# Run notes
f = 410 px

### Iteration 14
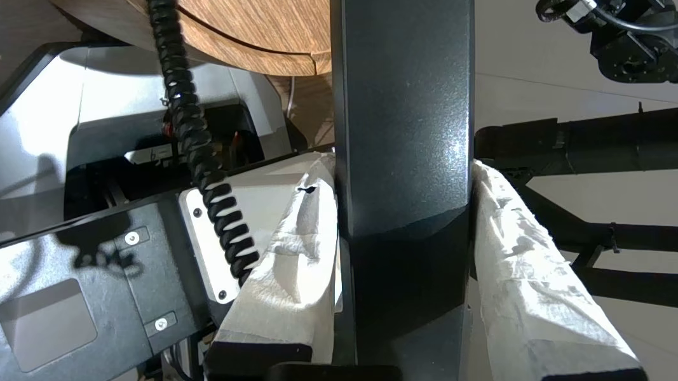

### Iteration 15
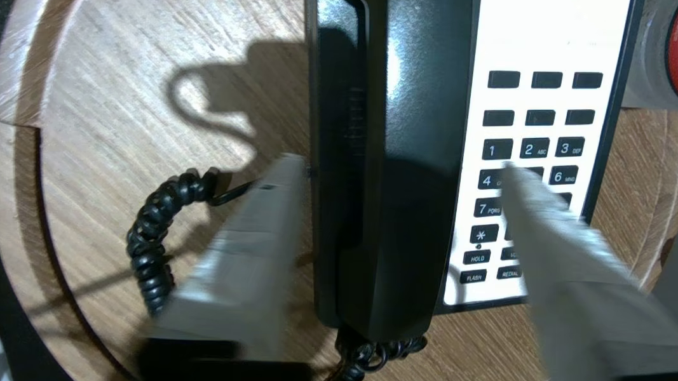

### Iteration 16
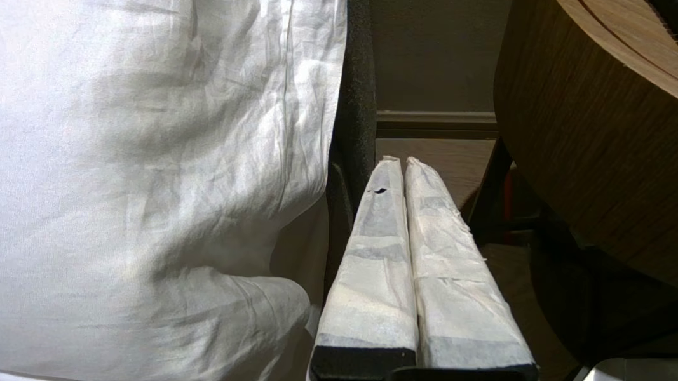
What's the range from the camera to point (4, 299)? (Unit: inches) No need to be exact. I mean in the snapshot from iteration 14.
13in

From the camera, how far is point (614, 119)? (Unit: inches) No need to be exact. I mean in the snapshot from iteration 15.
8in

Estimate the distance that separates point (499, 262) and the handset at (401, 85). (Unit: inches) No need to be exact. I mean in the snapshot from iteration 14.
2in

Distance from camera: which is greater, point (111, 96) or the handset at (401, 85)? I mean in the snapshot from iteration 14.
Point (111, 96)

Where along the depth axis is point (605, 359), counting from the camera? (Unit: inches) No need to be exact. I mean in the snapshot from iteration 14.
3in

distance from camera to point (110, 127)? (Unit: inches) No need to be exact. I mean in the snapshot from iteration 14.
21in

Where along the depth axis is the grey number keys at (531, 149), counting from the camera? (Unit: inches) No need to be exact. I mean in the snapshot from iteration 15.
8in

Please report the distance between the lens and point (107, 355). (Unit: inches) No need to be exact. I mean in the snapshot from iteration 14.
14in

